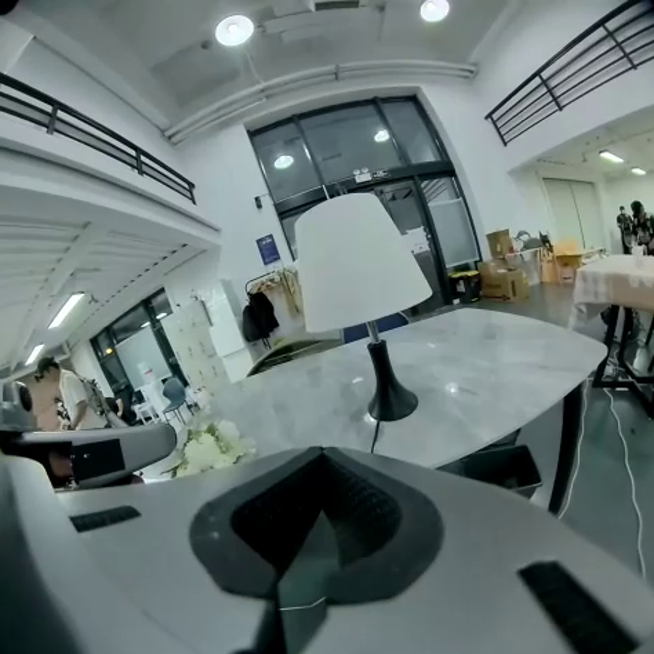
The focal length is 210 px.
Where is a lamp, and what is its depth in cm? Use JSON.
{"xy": [359, 262], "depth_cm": 24.8}
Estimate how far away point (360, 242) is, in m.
0.245
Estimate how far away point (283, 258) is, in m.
3.171
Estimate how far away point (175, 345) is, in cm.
317.2
